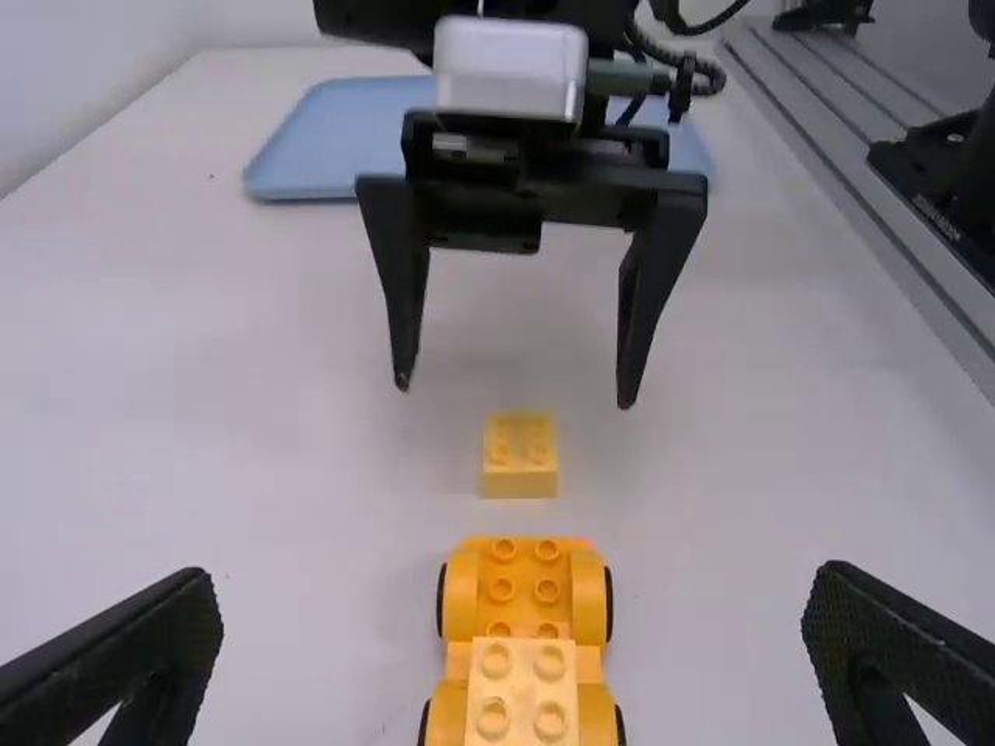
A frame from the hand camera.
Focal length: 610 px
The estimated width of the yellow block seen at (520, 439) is 3.1 centimeters.
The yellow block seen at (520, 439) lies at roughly 27.2 centimeters from the camera.
